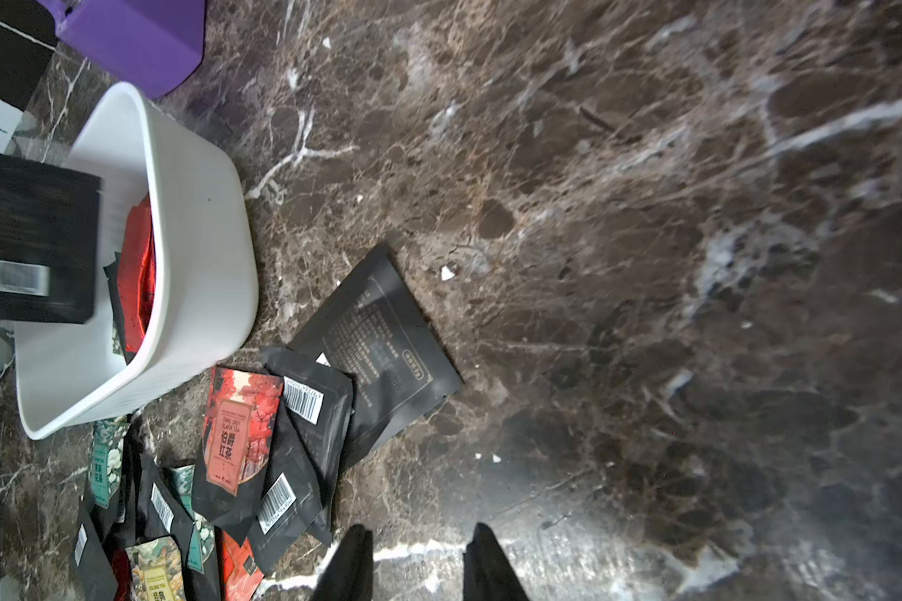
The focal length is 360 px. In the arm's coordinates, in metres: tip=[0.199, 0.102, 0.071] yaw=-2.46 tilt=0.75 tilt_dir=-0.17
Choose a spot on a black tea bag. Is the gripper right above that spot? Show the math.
Black tea bag: at (366, 334)
Spot straight below the gripper: (496, 472)
Offset right in the image ≈ -0.065 m
Offset up in the image ≈ 0.054 m
Image right, in the arm's axes = (cos(yaw), sin(yaw)) = (cos(-2.46), sin(-2.46)) = (-0.777, -0.630)
Image up, in the arm's axes = (-sin(yaw), cos(yaw)) = (0.630, -0.777)
Move = offset right × image right + offset up × image up = -0.065 × (-0.777, -0.630) + 0.054 × (0.630, -0.777) = (0.085, -0.001) m
Target = tip + move = (0.199, 0.102) + (0.085, -0.001) = (0.284, 0.101) m
Distance to move = √(0.085² + (-0.001)²) = 0.085 m
Lined up (within 0.02 m)? 0.085 ≥ 0.02, so no
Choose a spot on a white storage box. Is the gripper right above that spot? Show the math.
White storage box: at (76, 383)
Spot straight below the gripper: (496, 472)
Offset right in the image ≈ -0.344 m
Offset up in the image ≈ 0.023 m
Image right, in the arm's axes = (cos(yaw), sin(yaw)) = (cos(-2.46), sin(-2.46)) = (-0.777, -0.630)
Image up, in the arm's axes = (-sin(yaw), cos(yaw)) = (0.630, -0.777)
Move = offset right × image right + offset up × image up = -0.344 × (-0.777, -0.630) + 0.023 × (0.630, -0.777) = (0.282, 0.199) m
Target = tip + move = (0.199, 0.102) + (0.282, 0.199) = (0.481, 0.301) m
Distance to move = √(0.282² + 0.199²) = 0.345 m
Lined up (within 0.02 m)? 0.345 ≥ 0.02, so no
